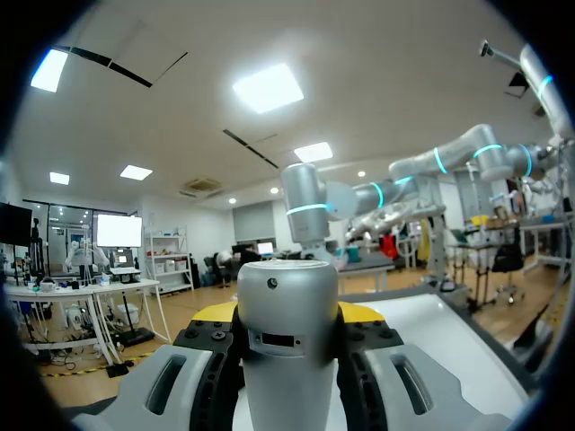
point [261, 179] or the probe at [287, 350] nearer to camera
the probe at [287, 350]

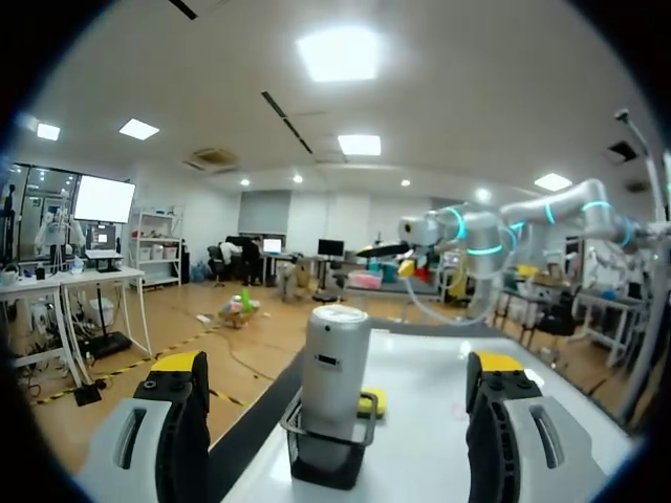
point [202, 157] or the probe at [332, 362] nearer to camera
the probe at [332, 362]

